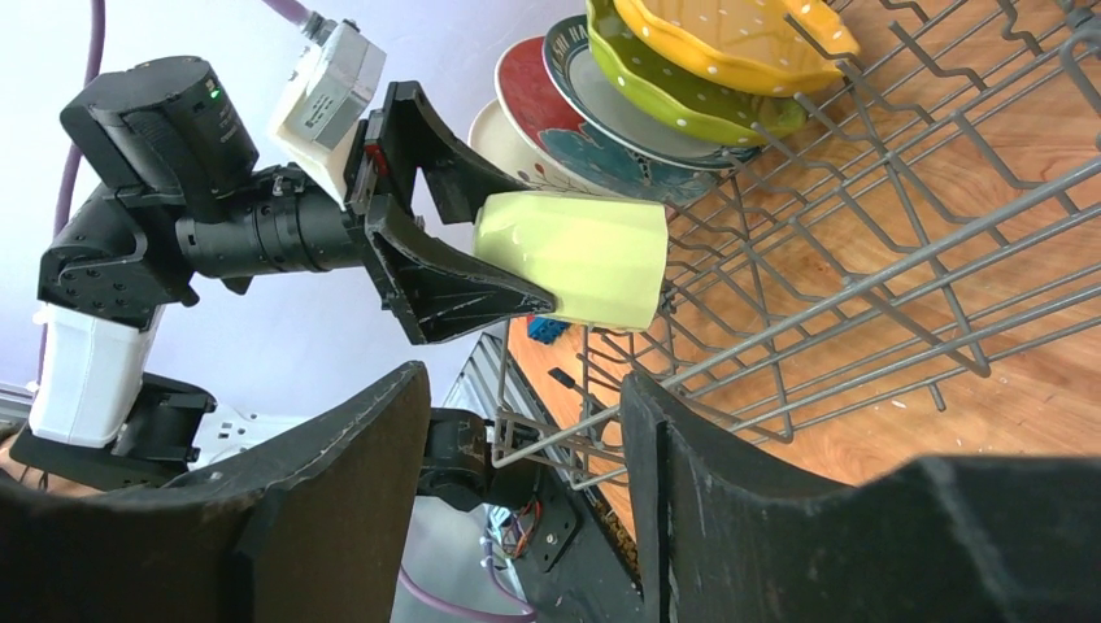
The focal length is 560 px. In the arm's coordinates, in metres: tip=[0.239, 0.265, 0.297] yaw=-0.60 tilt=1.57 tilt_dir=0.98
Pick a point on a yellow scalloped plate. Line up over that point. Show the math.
Yellow scalloped plate: pixel (727, 39)
Spot straight below the gripper: (976, 557)
Gap right in the picture ≈ 0.037 m, after correcting for the viewing angle (in raw pixels, the point is left of the landing spot)
Gap up in the picture ≈ 0.309 m
Picture right, in the arm's axes = (cos(yaw), sin(yaw)) = (cos(-0.60), sin(-0.60)) = (0.825, -0.565)
Picture up, in the arm's axes = (-sin(yaw), cos(yaw)) = (0.565, 0.825)
Move = gap right · picture right + gap up · picture up = 0.037 · (0.825, -0.565) + 0.309 · (0.565, 0.825) = (0.205, 0.234) m
Goal = tip + move = (0.239, 0.265) + (0.205, 0.234) = (0.444, 0.499) m
Length of the move = √(0.205² + 0.234²) = 0.311 m
Lined up to begin with (within 0.02 m)? 0.311 ≥ 0.02, so no
